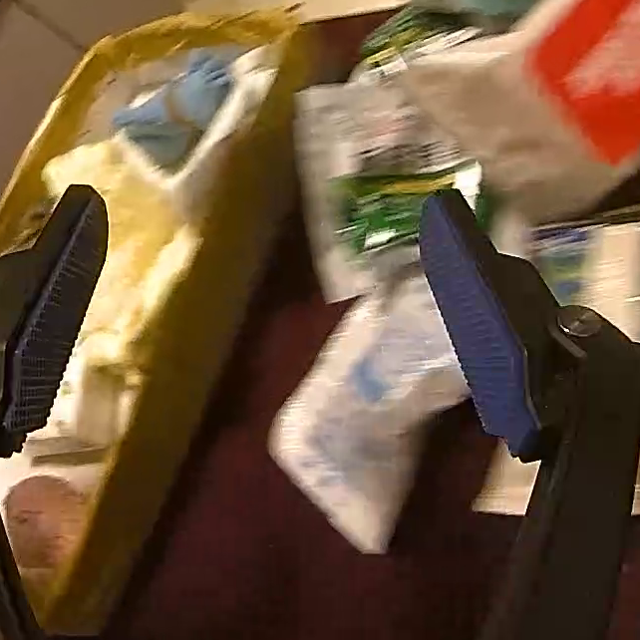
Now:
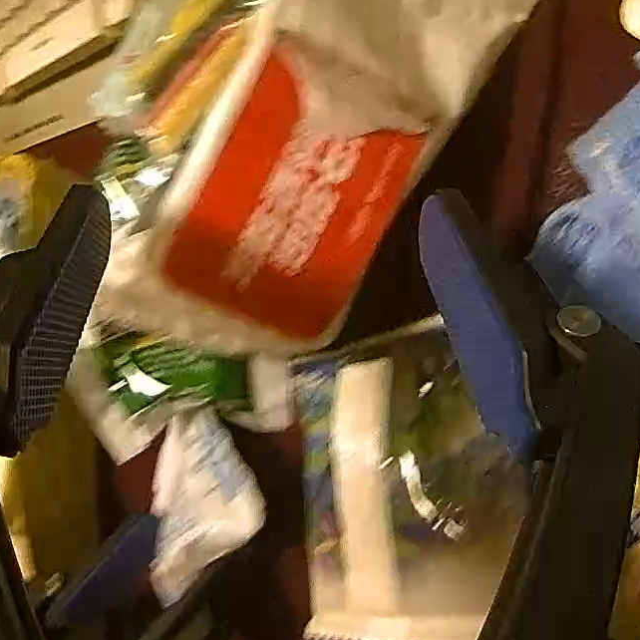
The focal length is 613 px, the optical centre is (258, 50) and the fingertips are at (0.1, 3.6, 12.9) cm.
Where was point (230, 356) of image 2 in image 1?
[505, 191]
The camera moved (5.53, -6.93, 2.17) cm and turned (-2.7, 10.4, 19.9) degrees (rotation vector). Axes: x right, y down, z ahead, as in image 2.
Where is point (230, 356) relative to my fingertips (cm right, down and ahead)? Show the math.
Match in image 1: (505, 191)
Lens distortion: too large to triangulate
Estimated depth ≈ 16.4 cm
Right of the camera ≈ -0.8 cm
Down from the camera ≈ 9.0 cm
Offset = (right, down, depth) − fingertips = (-0.8, 9.0, 16.4) − (0.1, 3.6, 12.9) = (-0.9, 5.4, 3.5) cm
Would closing now pinch that exact spot? no
